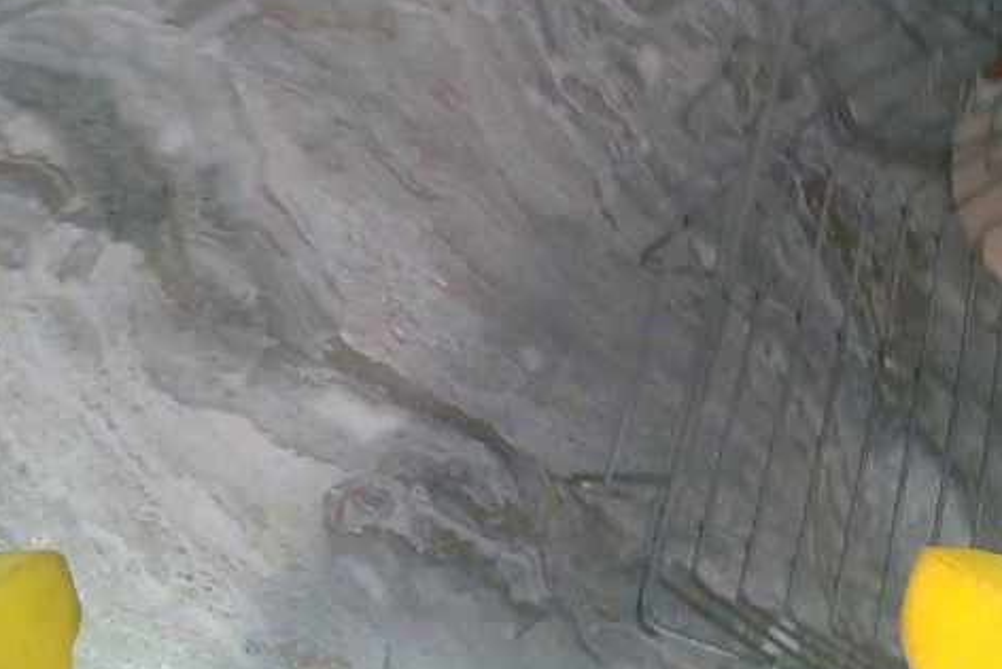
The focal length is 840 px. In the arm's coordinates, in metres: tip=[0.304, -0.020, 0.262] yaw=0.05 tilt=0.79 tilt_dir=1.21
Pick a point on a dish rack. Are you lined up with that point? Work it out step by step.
Dish rack: at (875, 408)
Going straight down, the gripper lands at: (251, 537)
Error right in the picture ~ 0.313 m
Error up in the picture ~ 0.059 m
Picture right, in the arm's axes = (cos(yaw), sin(yaw)) = (cos(0.05), sin(0.05)) = (0.999, 0.050)
Picture up, in the arm's axes = (-sin(yaw), cos(yaw)) = (-0.050, 0.999)
Move = error right * picture right + error up * picture up = 0.313 * (0.999, 0.050) + 0.059 * (-0.050, 0.999) = (0.310, 0.075) m
Target = tip + move = (0.304, -0.020) + (0.310, 0.075) = (0.614, 0.055) m
Distance to move = sqrt(0.310**2 + 0.075**2) = 0.319 m
Lined up (within 0.02 m)? 0.319 >= 0.02, so no
